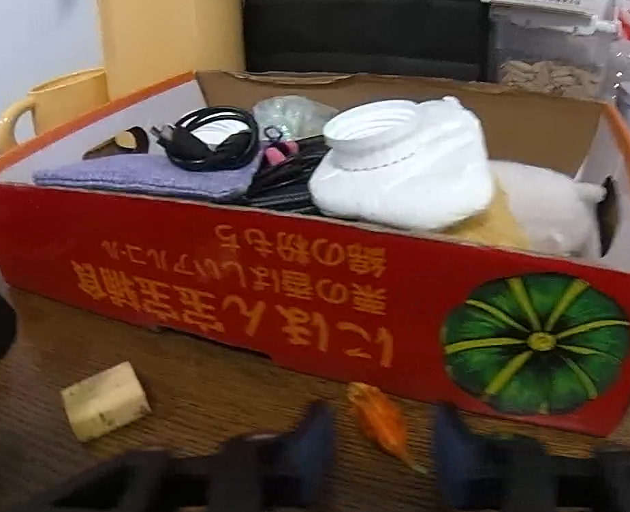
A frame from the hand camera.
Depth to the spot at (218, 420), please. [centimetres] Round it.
It's 17 centimetres away.

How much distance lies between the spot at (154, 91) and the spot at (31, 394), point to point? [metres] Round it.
Straight line: 0.25 metres.

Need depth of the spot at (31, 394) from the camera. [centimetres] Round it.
It's about 19 centimetres away.

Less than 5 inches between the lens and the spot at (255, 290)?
No

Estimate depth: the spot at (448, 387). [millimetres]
That's 161 millimetres.

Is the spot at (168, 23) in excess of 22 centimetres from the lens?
Yes

